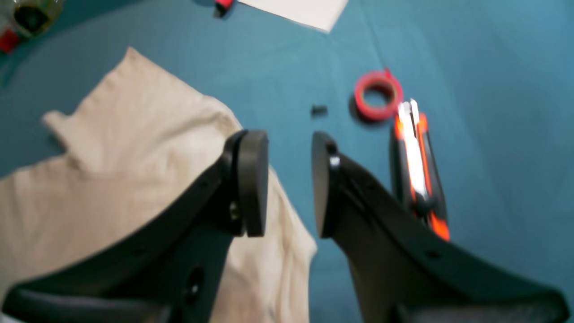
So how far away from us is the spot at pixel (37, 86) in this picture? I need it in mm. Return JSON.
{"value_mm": 357}
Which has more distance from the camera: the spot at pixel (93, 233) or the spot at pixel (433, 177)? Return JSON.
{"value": "spot at pixel (93, 233)"}
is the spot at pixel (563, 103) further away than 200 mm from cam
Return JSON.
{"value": true}
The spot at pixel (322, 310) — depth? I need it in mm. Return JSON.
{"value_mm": 218}
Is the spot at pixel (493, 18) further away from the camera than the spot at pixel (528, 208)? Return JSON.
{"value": true}
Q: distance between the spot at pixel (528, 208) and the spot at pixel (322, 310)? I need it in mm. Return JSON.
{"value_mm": 209}
